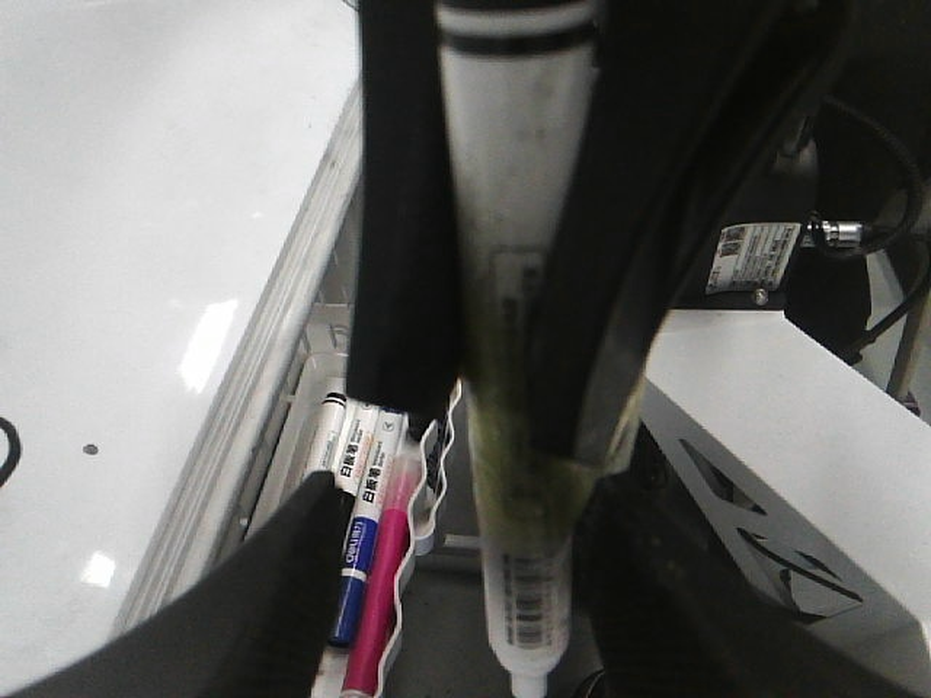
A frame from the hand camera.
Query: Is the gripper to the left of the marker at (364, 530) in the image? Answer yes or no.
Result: No.
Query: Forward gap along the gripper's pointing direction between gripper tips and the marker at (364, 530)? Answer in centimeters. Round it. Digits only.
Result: 22
